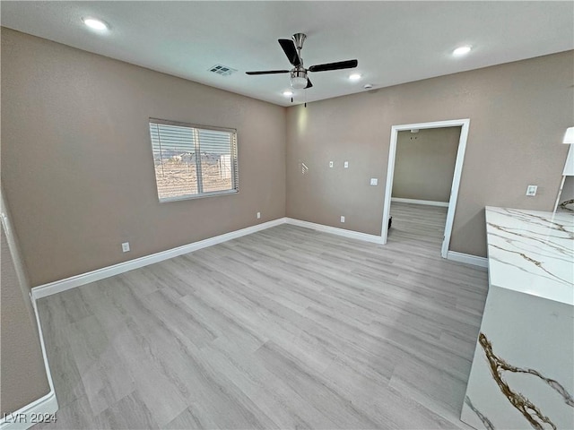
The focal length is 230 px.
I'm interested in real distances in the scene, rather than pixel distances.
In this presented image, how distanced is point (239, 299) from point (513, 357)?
217 centimetres

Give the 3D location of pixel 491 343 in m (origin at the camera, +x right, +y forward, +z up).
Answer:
(1.09, 1.22, -0.69)

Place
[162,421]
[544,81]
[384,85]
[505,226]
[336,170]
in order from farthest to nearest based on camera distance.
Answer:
[336,170], [384,85], [544,81], [505,226], [162,421]

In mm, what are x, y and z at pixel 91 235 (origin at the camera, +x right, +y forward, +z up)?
(-2422, 2807, -249)

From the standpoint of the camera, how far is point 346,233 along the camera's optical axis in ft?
15.3

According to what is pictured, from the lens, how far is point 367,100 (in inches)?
157

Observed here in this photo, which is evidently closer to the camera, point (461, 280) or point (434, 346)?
point (434, 346)

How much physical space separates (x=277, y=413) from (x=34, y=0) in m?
3.43

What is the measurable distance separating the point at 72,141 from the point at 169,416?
9.57 feet

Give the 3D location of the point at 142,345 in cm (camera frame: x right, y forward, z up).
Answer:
(-120, 189, -108)

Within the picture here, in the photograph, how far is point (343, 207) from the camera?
4.63 meters

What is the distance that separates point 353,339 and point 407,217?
16.7 ft

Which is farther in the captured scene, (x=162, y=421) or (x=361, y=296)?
(x=361, y=296)

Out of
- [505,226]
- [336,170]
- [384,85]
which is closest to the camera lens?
[505,226]

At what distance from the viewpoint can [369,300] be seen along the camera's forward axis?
2506 millimetres

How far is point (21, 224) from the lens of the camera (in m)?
2.36

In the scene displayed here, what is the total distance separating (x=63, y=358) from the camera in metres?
1.76

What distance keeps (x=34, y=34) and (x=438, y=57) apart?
425 cm

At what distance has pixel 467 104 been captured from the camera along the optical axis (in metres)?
3.12

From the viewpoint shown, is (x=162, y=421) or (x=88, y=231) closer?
(x=162, y=421)

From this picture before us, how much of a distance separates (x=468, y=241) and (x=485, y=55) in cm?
239

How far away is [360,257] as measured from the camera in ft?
11.9

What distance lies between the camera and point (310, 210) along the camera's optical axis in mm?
5168
